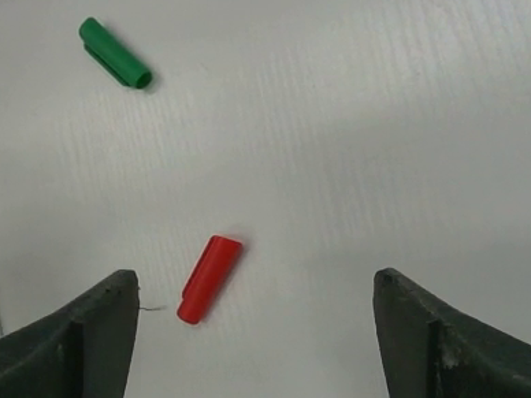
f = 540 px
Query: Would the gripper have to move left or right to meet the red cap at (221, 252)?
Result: left
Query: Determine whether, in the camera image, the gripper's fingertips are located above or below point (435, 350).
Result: above
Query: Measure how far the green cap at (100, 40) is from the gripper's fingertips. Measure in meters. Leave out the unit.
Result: 0.159
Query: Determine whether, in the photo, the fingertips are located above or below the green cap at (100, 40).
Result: below
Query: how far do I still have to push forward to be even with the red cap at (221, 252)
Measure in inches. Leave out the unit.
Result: 2.0
